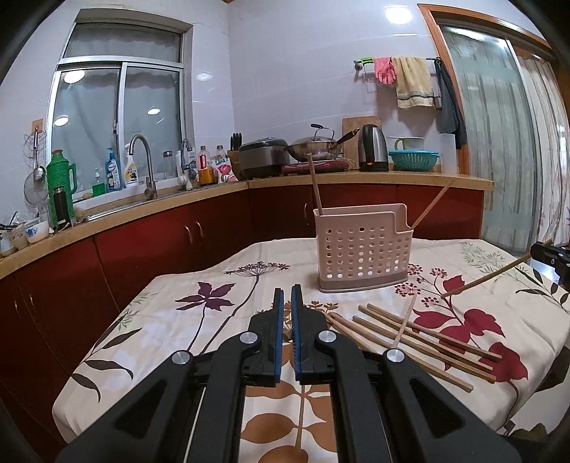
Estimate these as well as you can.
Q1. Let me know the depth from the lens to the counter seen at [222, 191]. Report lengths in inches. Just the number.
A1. 37.7

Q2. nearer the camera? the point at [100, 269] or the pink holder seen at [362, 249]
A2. pink holder seen at [362, 249]

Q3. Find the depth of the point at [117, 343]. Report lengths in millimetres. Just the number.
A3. 267

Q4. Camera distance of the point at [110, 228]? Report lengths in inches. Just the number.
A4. 20.8

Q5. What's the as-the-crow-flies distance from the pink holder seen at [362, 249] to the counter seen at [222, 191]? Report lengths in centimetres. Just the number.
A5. 76.8

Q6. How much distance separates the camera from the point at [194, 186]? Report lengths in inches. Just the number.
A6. 51.1

